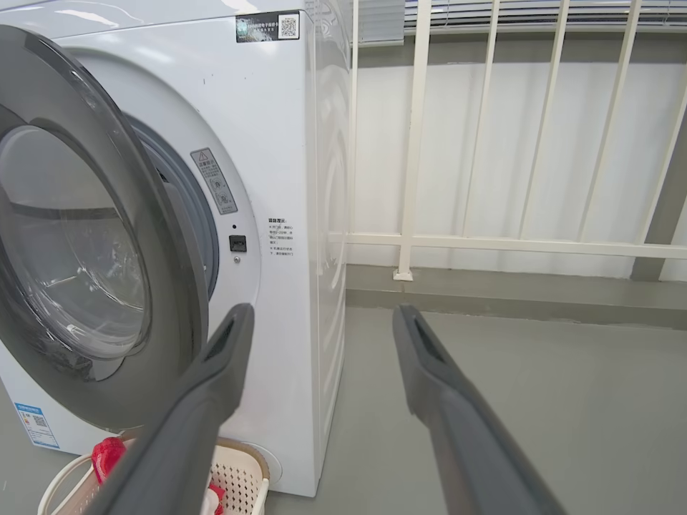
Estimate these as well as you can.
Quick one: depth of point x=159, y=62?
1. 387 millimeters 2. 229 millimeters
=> 1. 387 millimeters
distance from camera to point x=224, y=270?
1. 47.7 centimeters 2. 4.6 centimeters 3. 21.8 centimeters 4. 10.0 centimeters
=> 1. 47.7 centimeters
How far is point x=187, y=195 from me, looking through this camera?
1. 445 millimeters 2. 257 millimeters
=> 1. 445 millimeters
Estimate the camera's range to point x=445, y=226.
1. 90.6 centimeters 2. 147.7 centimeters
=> 2. 147.7 centimeters
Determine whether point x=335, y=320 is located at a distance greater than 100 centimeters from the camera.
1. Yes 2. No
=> 2. No
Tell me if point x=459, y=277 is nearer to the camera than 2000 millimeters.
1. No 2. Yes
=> 2. Yes
